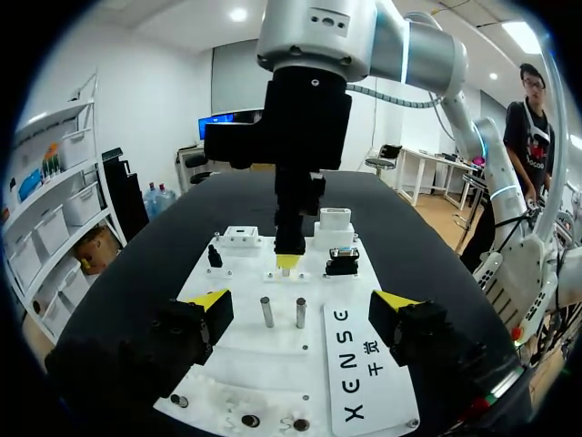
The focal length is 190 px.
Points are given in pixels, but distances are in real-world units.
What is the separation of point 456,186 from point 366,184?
3.67 m

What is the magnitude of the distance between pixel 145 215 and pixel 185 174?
1.05 meters

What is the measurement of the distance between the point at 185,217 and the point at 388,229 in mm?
454

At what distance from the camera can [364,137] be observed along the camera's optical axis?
2.57m

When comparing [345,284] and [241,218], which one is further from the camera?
[241,218]

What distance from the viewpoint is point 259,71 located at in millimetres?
2247

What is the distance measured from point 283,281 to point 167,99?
8.789ft

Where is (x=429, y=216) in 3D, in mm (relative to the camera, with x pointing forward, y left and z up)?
(2095, -1697, 82)

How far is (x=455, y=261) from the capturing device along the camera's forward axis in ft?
0.83

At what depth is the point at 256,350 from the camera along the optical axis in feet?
0.47

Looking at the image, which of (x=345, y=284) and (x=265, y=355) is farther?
(x=345, y=284)

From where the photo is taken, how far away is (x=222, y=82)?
7.687 feet

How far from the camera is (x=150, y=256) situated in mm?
265

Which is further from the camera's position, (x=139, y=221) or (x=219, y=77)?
(x=219, y=77)

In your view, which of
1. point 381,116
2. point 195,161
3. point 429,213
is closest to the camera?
point 195,161

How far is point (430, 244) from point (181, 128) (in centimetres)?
287.2

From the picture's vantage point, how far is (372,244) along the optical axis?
310 millimetres

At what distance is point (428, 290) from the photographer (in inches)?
8.11

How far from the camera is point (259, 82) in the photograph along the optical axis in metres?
2.33

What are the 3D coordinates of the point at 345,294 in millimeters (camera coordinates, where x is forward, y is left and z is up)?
(209, -53, -84)

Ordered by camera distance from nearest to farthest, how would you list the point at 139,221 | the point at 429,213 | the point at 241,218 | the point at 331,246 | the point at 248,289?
1. the point at 248,289
2. the point at 331,246
3. the point at 241,218
4. the point at 139,221
5. the point at 429,213

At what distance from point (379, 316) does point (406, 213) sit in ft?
1.34

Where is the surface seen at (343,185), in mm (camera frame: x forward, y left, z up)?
(601, -140, 120)
